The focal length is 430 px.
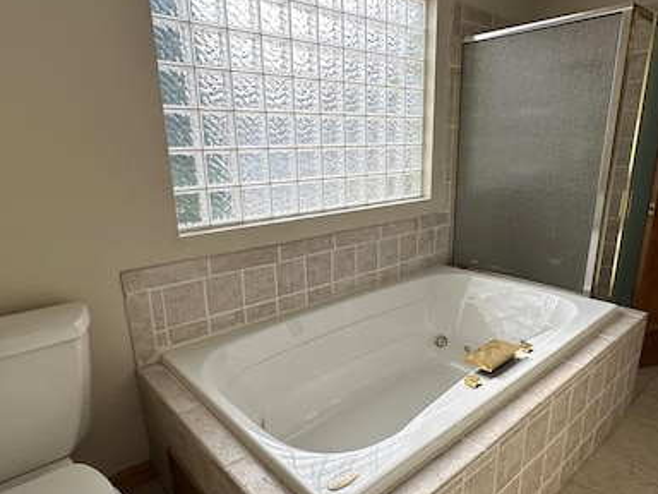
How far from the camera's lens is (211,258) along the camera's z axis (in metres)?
1.65

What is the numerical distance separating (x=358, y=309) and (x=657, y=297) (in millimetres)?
1666

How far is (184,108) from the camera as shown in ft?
5.15

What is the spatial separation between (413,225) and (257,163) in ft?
3.17

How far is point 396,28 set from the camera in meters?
2.15

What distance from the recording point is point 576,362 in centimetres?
148

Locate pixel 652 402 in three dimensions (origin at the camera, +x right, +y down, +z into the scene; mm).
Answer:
(1578, 760, 2020)

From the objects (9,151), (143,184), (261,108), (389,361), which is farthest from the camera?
(389,361)

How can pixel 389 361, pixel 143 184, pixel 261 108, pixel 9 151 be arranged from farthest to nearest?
pixel 389 361
pixel 261 108
pixel 143 184
pixel 9 151

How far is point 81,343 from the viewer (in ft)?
4.08

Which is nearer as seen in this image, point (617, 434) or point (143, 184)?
point (143, 184)

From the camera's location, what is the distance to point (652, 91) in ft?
6.58

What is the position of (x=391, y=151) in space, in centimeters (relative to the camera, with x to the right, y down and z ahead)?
(33, -49, 226)

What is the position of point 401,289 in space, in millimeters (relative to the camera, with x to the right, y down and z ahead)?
(376, 220, 2187)

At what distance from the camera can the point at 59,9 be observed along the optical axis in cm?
127

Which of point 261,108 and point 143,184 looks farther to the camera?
point 261,108

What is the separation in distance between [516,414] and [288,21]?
1643 millimetres

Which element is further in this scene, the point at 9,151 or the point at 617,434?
the point at 617,434

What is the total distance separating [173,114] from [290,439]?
128 cm

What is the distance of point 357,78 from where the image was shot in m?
2.04

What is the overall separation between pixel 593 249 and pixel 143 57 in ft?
6.54

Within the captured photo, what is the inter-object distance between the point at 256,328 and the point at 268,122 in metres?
0.83

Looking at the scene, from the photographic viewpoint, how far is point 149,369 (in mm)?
1517
